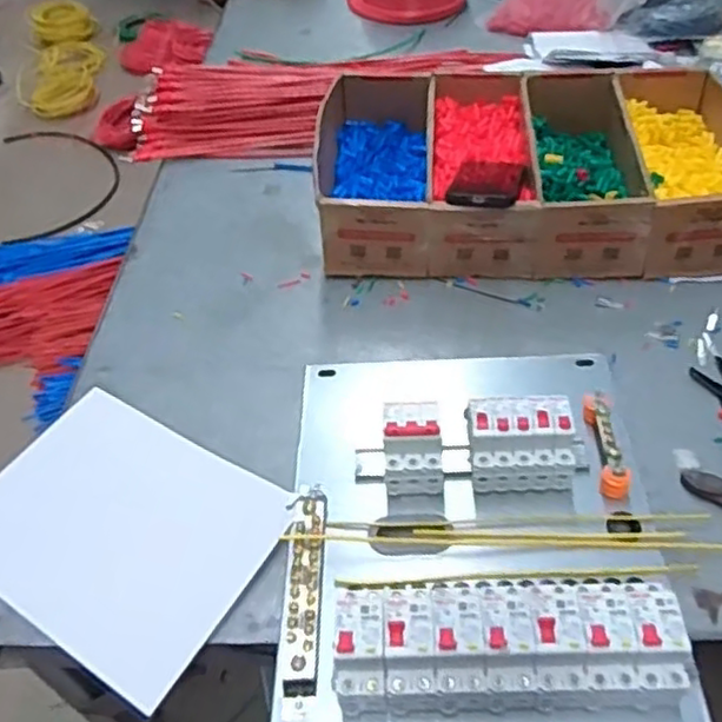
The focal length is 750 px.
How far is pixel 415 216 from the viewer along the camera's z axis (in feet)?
2.873

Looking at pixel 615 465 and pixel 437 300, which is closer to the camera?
pixel 615 465

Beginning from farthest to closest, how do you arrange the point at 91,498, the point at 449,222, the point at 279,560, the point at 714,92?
the point at 714,92 → the point at 449,222 → the point at 91,498 → the point at 279,560

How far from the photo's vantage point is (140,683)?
62.8cm

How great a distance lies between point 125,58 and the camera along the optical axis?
239.6 cm

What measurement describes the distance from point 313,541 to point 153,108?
0.815 meters

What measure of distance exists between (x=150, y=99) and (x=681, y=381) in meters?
0.905

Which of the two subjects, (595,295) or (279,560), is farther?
(595,295)

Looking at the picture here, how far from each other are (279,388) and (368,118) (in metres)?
0.487

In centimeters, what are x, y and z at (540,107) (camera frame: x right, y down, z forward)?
(26.5, -37.4, 108.0)

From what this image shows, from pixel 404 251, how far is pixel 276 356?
20.4 cm

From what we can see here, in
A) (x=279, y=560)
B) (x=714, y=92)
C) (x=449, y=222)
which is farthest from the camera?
(x=714, y=92)

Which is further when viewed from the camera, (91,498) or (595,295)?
(595,295)

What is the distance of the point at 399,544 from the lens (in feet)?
2.256

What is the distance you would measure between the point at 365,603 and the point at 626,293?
53.0 cm

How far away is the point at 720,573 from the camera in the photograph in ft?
2.216

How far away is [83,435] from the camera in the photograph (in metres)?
0.807

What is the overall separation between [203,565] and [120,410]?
0.221 metres

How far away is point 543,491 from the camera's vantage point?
70.7 cm

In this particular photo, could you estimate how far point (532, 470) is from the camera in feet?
2.274

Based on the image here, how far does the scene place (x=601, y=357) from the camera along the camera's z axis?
0.828m

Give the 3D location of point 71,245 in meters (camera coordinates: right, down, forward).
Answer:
(-0.667, -0.268, 1.745)

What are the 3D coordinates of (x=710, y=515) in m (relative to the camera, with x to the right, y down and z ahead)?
(0.324, 0.142, 0.698)
